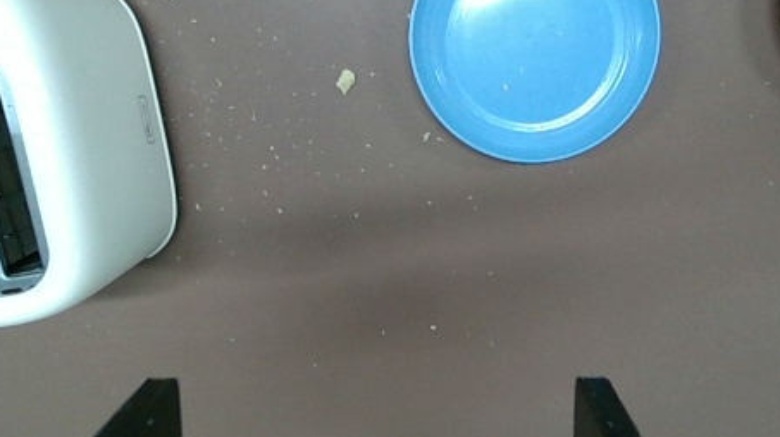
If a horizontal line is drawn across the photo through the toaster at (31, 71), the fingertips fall below it.
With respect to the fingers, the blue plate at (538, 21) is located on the right.
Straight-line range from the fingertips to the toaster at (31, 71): 13.2 in.
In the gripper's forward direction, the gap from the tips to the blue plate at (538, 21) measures 15.3 in.
